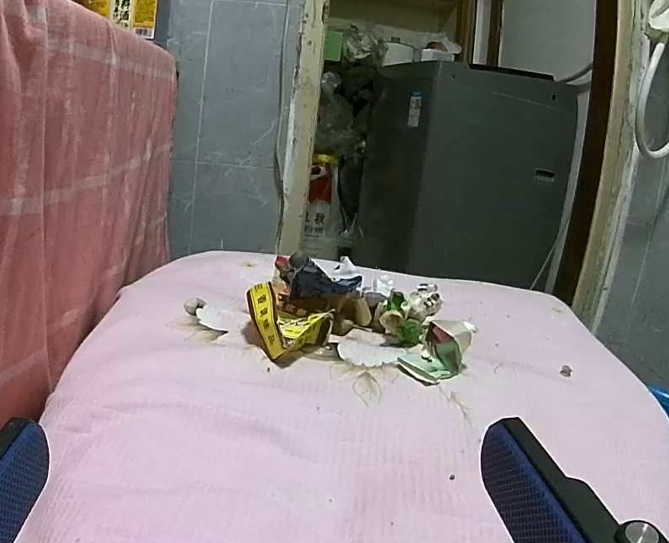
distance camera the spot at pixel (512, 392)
33.0 centimetres.

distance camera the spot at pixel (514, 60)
174.6 centimetres.

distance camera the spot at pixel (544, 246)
141.6 centimetres.

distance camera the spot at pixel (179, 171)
84.5 centimetres.

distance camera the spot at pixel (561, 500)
8.0 centimetres.

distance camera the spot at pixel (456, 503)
22.6 centimetres.

